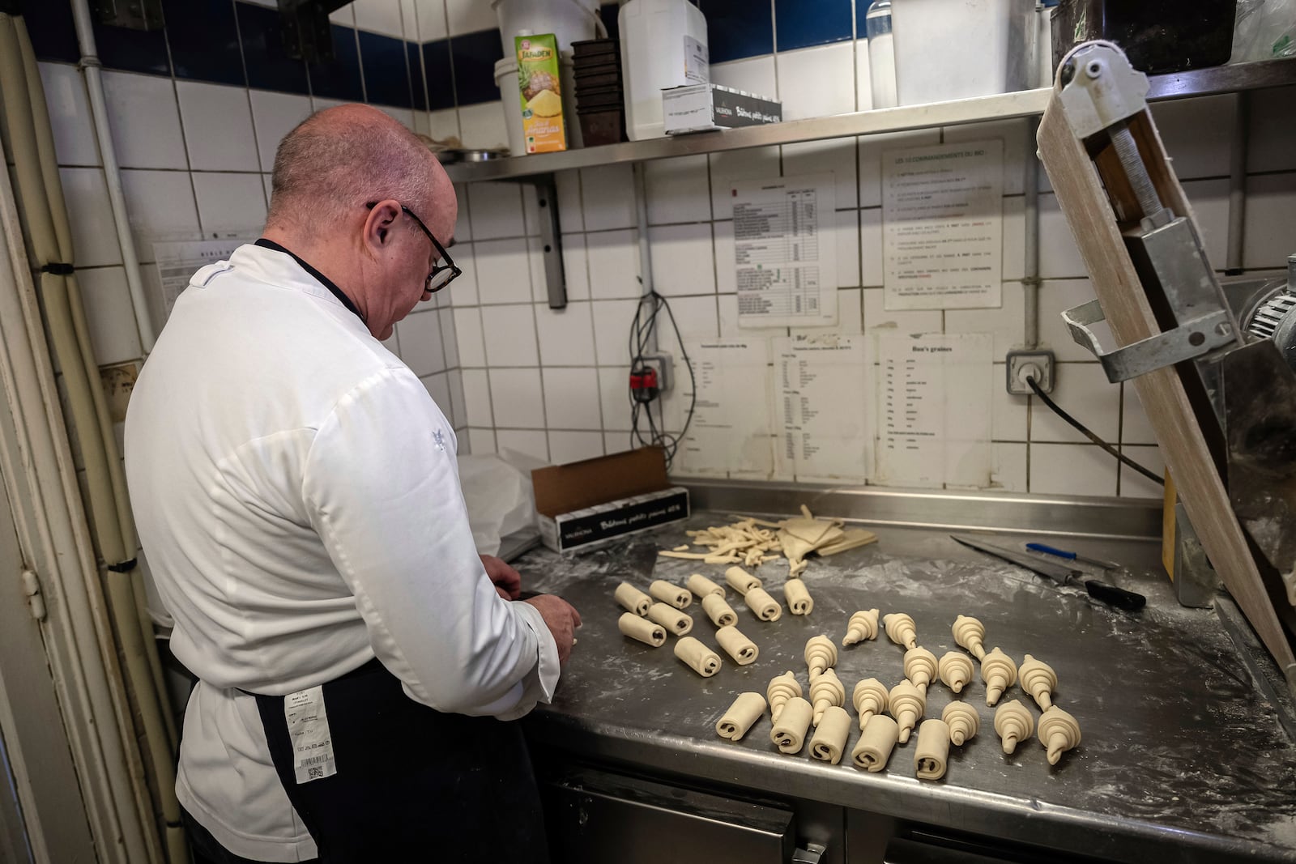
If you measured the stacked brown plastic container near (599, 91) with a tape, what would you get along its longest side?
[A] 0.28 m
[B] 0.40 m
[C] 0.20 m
C

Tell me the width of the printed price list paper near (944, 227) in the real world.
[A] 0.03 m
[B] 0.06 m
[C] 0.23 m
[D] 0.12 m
C

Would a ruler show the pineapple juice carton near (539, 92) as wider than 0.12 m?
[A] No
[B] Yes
A

